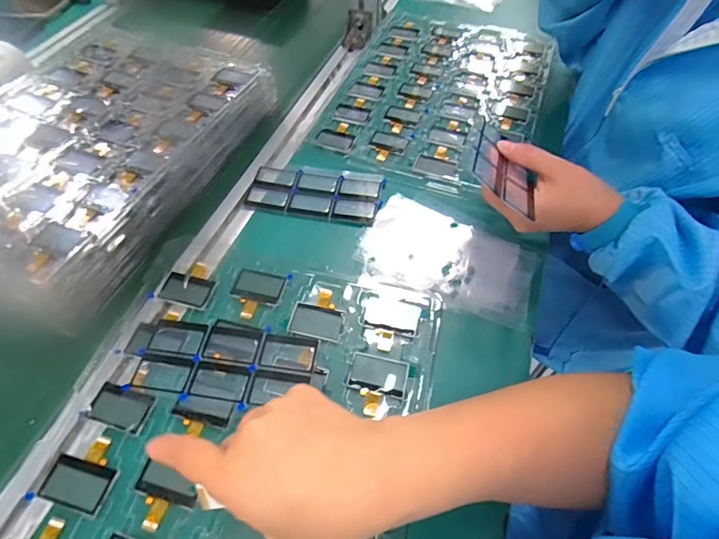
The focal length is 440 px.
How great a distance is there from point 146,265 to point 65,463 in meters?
0.173

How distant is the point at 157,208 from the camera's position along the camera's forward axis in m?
0.429

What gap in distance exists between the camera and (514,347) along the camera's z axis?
38.7 centimetres

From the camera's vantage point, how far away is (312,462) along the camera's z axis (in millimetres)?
221

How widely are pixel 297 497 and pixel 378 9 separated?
673 millimetres

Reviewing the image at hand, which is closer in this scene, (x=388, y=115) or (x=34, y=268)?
(x=34, y=268)

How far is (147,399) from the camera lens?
0.345 meters

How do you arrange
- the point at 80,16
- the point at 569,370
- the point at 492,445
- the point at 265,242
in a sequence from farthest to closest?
the point at 80,16
the point at 569,370
the point at 265,242
the point at 492,445

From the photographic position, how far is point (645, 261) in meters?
0.381

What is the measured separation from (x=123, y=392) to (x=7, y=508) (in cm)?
9.8

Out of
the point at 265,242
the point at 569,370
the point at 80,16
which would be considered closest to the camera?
the point at 265,242

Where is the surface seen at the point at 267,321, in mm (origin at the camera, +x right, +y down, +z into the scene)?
(-81, 46, 388)

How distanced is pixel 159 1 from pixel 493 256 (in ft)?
2.470

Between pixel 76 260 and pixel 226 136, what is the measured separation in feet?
0.705

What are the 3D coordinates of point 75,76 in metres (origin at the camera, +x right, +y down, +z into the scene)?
(-0.346, -0.235, 0.528)

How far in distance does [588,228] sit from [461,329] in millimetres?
143

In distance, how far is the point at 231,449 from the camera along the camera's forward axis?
0.224 metres

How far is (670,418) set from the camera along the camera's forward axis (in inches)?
9.37

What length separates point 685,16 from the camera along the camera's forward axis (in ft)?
1.360

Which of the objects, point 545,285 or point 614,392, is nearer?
point 614,392

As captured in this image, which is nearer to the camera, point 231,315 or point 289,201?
point 231,315

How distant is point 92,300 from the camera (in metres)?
0.374

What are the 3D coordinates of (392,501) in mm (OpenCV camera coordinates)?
(16, 114, 221)
